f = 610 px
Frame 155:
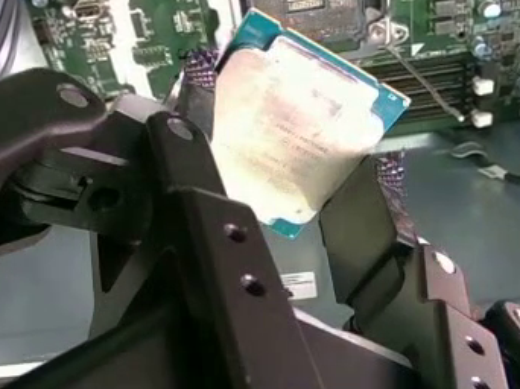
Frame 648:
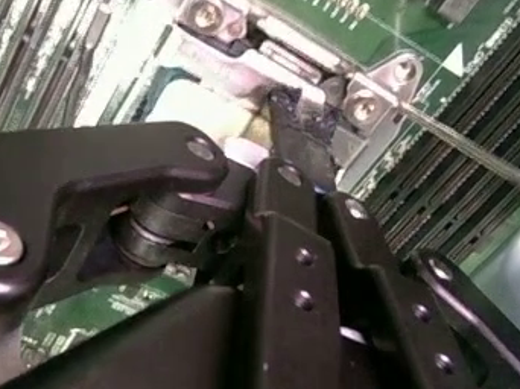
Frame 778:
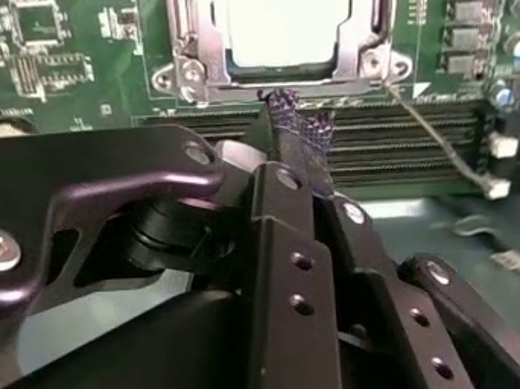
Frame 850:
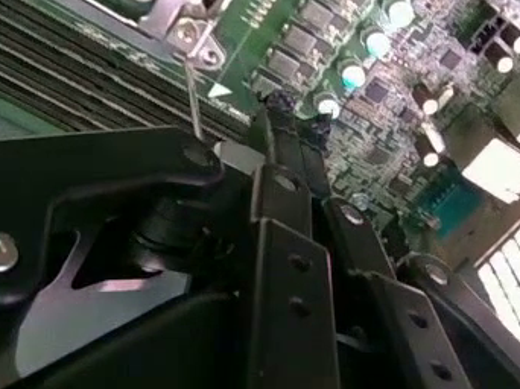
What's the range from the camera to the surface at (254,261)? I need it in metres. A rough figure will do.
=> 0.09m
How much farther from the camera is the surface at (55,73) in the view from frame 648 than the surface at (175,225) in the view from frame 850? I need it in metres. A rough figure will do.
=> 0.04m
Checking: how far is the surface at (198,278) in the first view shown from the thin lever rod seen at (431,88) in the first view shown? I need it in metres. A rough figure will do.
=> 0.28m
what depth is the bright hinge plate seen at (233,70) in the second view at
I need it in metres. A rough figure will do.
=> 0.15m
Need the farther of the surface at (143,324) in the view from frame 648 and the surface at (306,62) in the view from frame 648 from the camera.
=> the surface at (306,62) in the view from frame 648
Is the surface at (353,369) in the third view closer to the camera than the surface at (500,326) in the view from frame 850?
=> yes
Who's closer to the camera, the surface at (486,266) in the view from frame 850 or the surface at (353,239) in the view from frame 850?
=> the surface at (353,239) in the view from frame 850
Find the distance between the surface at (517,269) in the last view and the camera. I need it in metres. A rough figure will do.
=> 0.20m
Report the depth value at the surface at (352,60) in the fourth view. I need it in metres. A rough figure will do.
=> 0.21m
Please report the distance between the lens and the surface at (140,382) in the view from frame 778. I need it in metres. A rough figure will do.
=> 0.07m
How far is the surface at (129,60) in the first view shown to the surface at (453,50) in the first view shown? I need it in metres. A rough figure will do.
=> 0.17m
